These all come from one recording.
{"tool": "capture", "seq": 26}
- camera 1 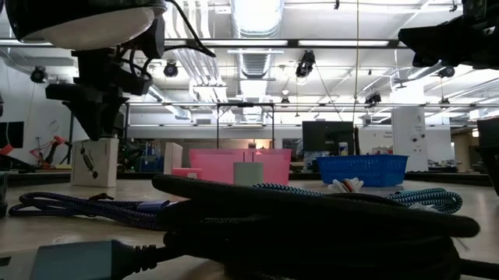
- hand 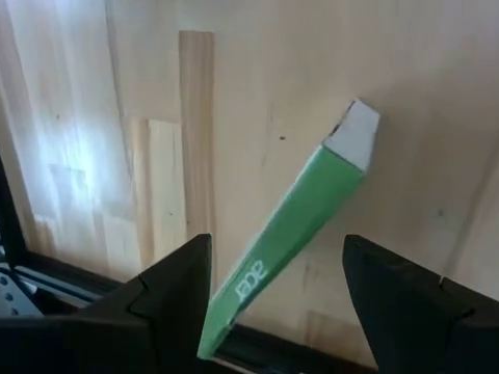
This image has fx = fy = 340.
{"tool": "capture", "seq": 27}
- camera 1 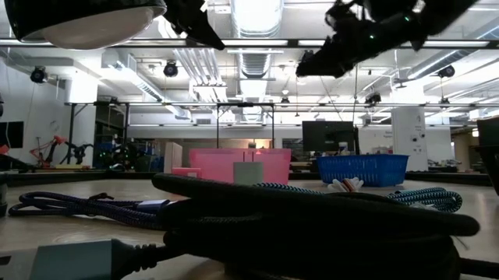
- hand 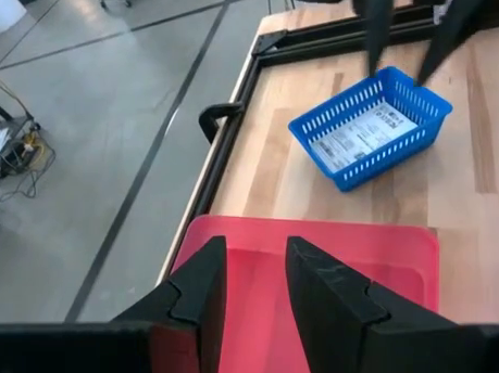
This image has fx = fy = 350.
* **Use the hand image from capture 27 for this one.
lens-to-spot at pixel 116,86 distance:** 279.2 cm
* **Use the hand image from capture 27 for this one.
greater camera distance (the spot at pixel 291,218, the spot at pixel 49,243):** the spot at pixel 49,243
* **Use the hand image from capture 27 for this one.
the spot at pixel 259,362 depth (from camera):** 35.7 cm
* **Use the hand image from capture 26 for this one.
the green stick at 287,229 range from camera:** 10.9 cm
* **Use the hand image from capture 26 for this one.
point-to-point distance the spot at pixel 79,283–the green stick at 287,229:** 25.1 cm
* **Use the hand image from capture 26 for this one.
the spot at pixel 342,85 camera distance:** 16.8 cm
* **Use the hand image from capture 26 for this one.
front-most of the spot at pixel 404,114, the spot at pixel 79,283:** the spot at pixel 404,114
